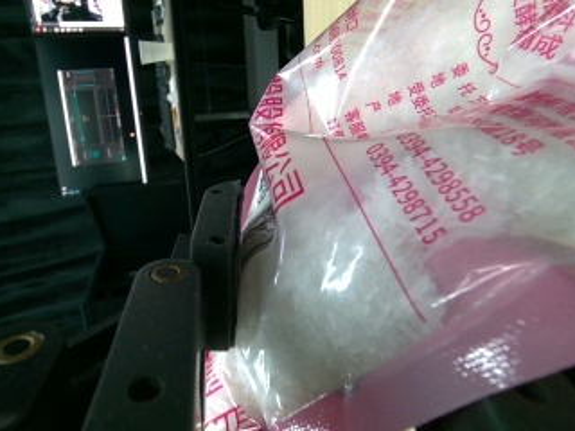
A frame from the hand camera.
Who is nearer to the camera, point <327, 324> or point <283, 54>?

Point <327, 324>.

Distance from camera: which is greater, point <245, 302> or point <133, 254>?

Point <133, 254> is farther.

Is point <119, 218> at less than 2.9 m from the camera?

yes

